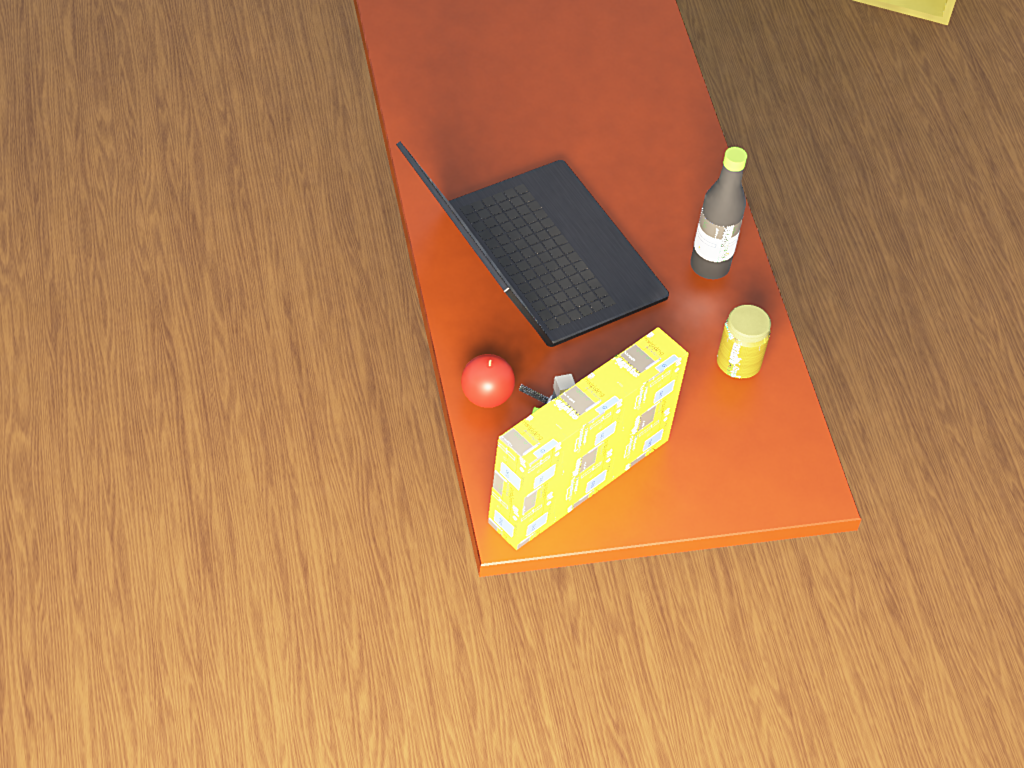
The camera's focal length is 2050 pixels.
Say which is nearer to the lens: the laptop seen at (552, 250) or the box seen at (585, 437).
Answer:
The box.
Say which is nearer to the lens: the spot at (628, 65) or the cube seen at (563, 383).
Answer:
The cube seen at (563, 383).
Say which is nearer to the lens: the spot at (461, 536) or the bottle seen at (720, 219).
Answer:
The bottle seen at (720, 219).
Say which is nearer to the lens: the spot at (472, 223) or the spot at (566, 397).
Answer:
The spot at (566, 397).
